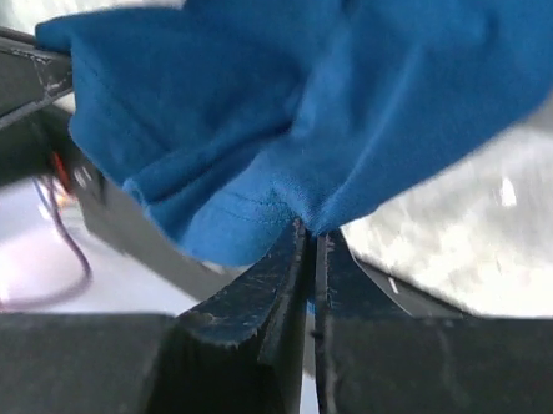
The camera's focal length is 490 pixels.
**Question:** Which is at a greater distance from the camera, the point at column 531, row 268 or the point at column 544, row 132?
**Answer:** The point at column 531, row 268

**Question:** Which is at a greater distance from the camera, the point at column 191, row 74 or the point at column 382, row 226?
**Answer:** The point at column 382, row 226

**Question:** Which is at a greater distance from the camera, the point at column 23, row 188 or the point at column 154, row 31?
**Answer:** The point at column 23, row 188

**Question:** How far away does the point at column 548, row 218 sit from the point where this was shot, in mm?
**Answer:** 205 mm

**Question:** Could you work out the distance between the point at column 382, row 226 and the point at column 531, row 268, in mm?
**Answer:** 81 mm

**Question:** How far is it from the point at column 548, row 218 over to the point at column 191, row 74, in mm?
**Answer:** 171 mm

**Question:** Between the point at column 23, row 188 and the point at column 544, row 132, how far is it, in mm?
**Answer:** 597 mm

